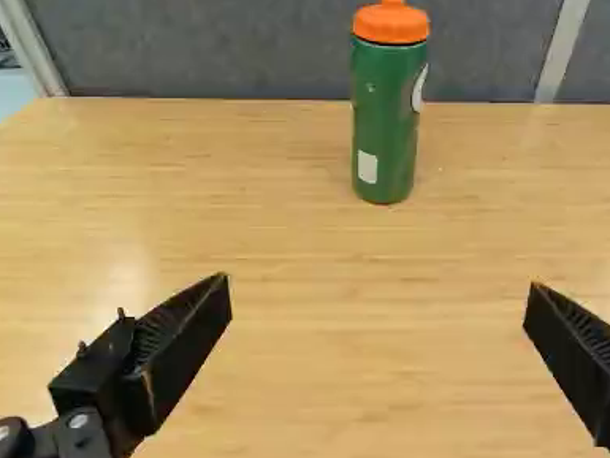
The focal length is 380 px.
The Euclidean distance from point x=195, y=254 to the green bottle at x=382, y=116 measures 230 millimeters.
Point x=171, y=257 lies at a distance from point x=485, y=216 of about 333 millimeters.
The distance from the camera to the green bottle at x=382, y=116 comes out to 351 millimeters.
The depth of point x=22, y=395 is 322 millimeters.
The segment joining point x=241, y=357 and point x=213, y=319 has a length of 156 millimeters.
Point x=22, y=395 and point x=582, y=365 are 366 millimeters apart.
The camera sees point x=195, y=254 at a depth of 408 millimeters.
